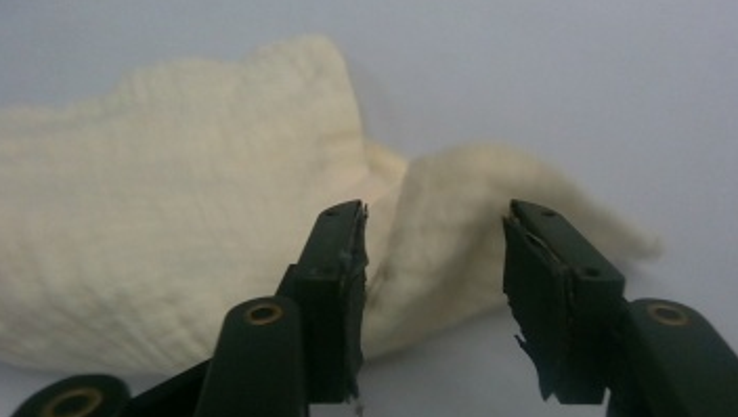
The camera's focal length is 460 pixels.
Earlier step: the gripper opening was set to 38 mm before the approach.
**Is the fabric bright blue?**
No, it's cream coloured.

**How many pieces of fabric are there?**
There is one piece of fabric.

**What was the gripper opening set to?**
38 mm

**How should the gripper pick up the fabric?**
Pinch a raised fold gently between the fingers and lift slowly.

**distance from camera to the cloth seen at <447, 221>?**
11.8 cm.

